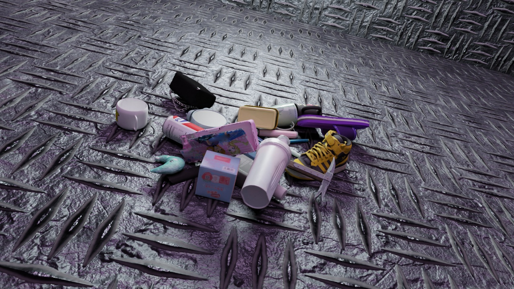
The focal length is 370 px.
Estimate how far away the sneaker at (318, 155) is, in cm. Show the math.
Edges: (296, 178), (345, 137)
Real size parallel to the image plane ≈ 19.6 cm
Size in the image = √((345 − 296)² + (178 − 137)²) = 64 px
Distance from the camera = focal length × real size / size in the image = 370 × 19.6 / 64 = 113.3 cm
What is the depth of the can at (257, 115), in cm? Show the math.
Edges: (237, 114), (277, 120)
Real size parallel to the image plane ≈ 13.6 cm
Size in the image = √((277 − 237)² + (120 − 114)²) = 40 px
Distance from the camera = focal length × real size / size in the image = 370 × 13.6 / 40 = 125.8 cm
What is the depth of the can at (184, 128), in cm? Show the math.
Edges: (162, 128), (203, 129)
Real size parallel to the image plane ≈ 12.5 cm
Size in the image = √((203 − 162)² + (129 − 128)²) = 41 px
Distance from the camera = focal length × real size / size in the image = 370 × 12.5 / 41 = 112.8 cm
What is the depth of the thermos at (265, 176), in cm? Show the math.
Edges: (285, 135), (255, 209)
Real size parallel to the image plane ≈ 20.1 cm
Size in the image = √((285 − 255)² + (209 − 135)²) = 80 px
Distance from the camera = focal length × real size / size in the image = 370 × 20.1 / 80 = 93.0 cm
